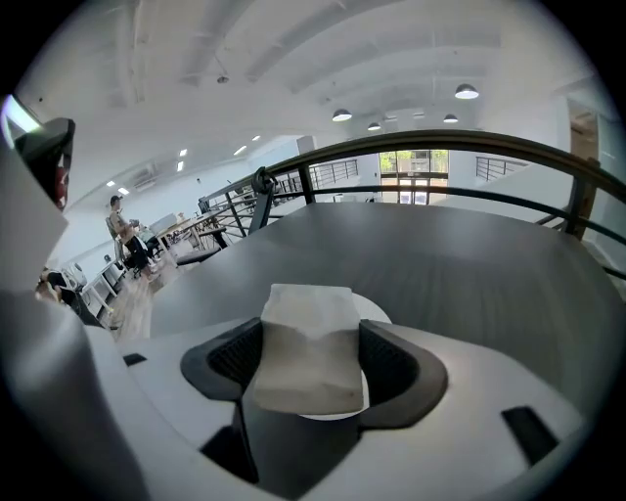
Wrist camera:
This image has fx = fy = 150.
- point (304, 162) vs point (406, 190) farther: point (304, 162)
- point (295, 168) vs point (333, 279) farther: point (295, 168)
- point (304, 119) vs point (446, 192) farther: point (304, 119)
